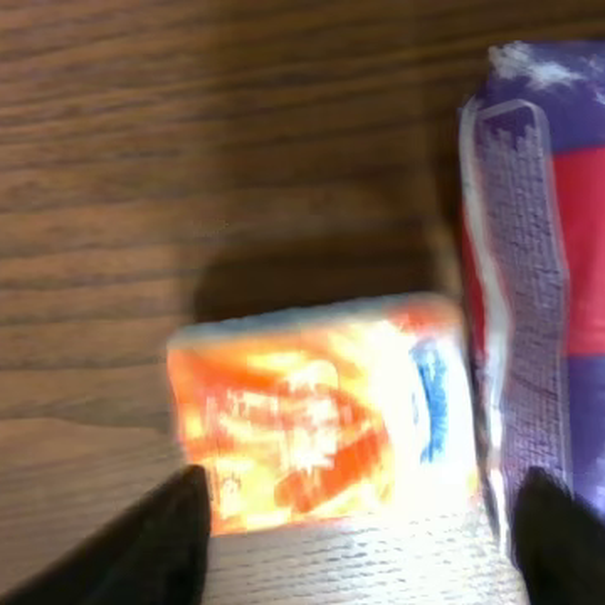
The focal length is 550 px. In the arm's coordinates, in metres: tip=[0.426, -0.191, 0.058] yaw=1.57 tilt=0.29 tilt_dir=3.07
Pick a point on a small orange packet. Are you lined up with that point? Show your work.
Small orange packet: pixel (323, 414)
Going straight down, the gripper lands at: (351, 421)
Error right in the image ≈ -0.007 m
Error up in the image ≈ 0.002 m
Image right, in the arm's axes = (cos(yaw), sin(yaw)) = (cos(1.57), sin(1.57)) = (0.001, 1.000)
Image up, in the arm's axes = (-sin(yaw), cos(yaw)) = (-1.000, 0.001)
Move = error right × image right + error up × image up = -0.007 × (0.001, 1.000) + 0.002 × (-1.000, 0.001) = (-0.002, -0.007) m
Target = tip + move = (0.426, -0.191) + (-0.002, -0.007) = (0.424, -0.198) m
Length of the move = √((-0.002)² + (-0.007)²) = 0.007 m
Lined up (within 0.02 m)? 0.007 < 0.02, so yes
